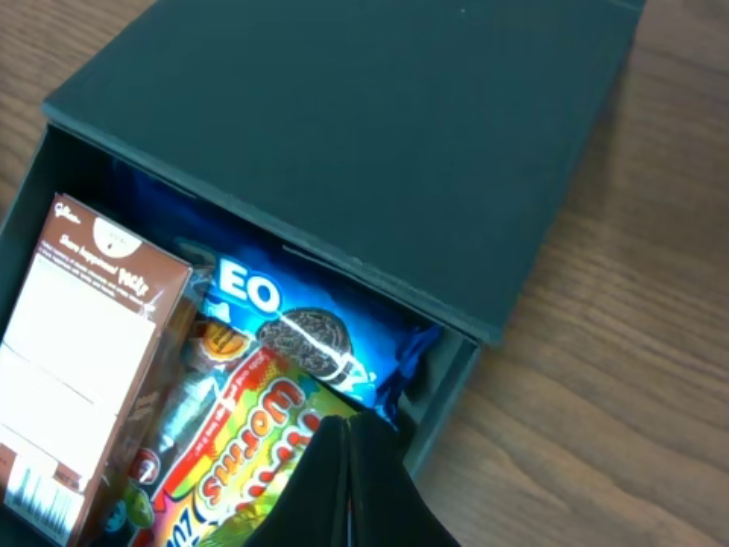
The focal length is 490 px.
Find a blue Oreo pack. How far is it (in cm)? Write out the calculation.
Location: (280, 298)
Edges: (126, 214), (413, 373)
Size in pixels = √((413 − 126)² + (373 − 214)²) = 328 px
Actual size ≈ 15.3 cm
Depth = focal length × actual size / size in pixels = 490 × 15.3 / 328 = 22.9 cm
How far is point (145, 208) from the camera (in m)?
0.23
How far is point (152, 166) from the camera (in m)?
0.19
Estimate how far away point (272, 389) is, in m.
0.23
